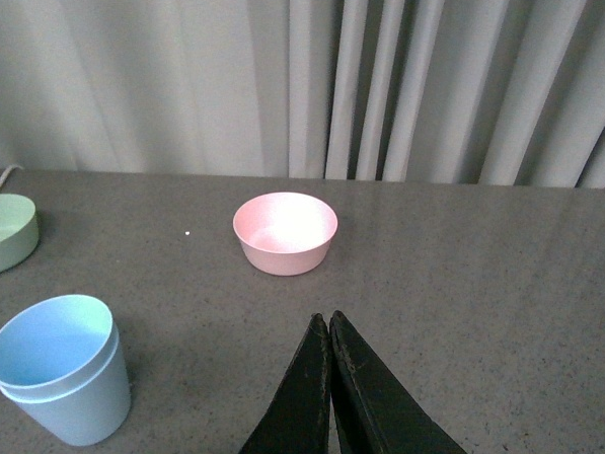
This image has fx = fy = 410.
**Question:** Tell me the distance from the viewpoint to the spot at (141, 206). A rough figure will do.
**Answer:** Roughly 59 cm

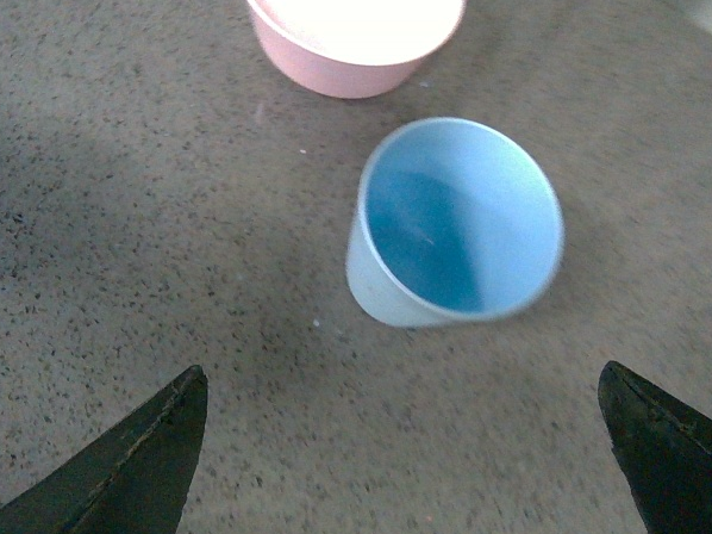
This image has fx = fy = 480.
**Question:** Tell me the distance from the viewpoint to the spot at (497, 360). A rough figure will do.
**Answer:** Roughly 24 cm

